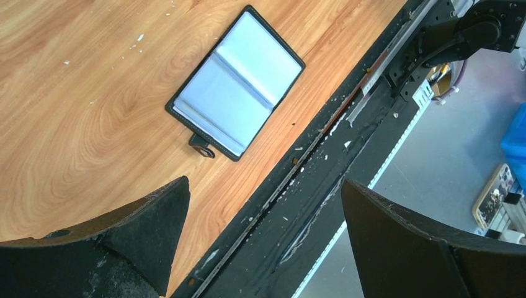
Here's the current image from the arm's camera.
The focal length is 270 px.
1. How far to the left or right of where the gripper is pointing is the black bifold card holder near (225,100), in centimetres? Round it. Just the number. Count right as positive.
-5
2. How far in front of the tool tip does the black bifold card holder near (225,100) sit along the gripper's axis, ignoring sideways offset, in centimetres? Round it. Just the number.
16
